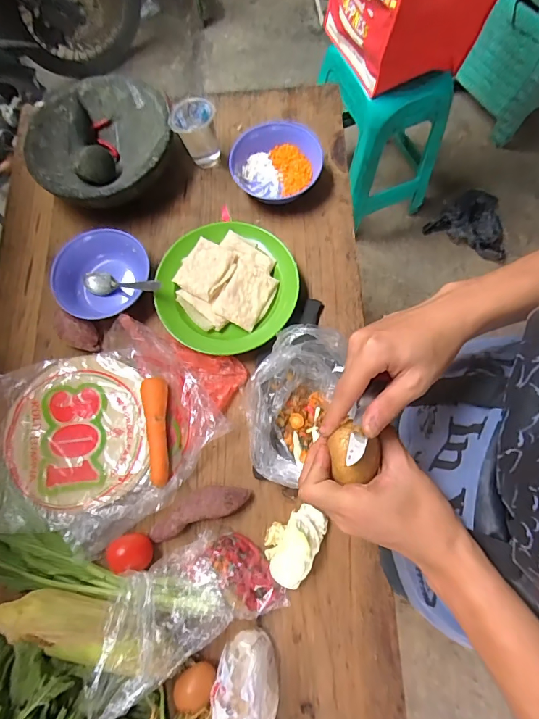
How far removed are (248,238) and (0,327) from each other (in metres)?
0.451

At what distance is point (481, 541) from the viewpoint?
31.4 cm

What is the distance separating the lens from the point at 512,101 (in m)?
1.880

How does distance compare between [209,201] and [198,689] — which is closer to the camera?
[198,689]

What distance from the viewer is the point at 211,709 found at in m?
0.460

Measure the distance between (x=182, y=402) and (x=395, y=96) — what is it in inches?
44.80

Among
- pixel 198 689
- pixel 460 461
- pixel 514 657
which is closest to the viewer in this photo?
pixel 514 657

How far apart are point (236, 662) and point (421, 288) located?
1561 mm

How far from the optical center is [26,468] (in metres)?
0.588

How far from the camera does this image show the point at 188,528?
0.550 metres

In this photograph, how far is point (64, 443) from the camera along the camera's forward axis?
1.968ft

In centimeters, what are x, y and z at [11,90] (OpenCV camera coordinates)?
(-117.6, -122.5, 185.3)

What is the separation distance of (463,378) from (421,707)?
4.274 ft

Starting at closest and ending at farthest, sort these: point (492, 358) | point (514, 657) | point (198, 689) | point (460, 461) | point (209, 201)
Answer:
point (514, 657) < point (460, 461) < point (492, 358) < point (198, 689) < point (209, 201)

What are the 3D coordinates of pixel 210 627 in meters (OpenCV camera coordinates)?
(-0.068, 0.308, 0.469)

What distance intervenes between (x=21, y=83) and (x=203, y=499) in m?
2.224

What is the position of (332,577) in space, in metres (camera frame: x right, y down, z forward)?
(0.083, 0.284, 0.531)

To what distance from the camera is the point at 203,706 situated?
467mm

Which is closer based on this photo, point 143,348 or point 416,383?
point 416,383

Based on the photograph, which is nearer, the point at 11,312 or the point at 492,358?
the point at 492,358

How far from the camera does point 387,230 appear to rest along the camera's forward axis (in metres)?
1.794

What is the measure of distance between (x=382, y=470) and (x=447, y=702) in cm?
134.7

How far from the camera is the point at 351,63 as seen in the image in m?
1.216
